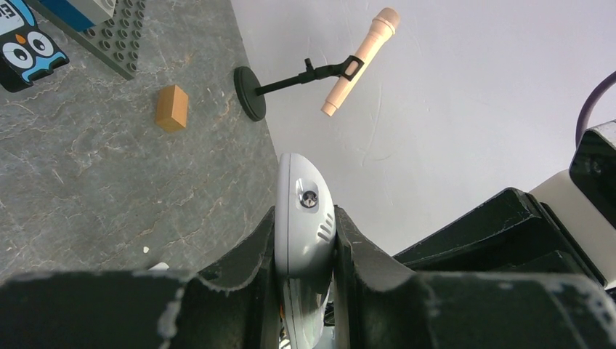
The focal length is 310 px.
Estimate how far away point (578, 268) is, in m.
0.142
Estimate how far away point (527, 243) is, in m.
0.164
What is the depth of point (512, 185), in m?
0.717
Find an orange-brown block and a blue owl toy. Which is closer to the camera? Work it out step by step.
Orange-brown block: pixel (172, 109), depth ~ 35.9 cm
Blue owl toy: pixel (33, 56), depth ~ 22.4 cm
Comparison: 22.4 < 35.9
Answer: blue owl toy
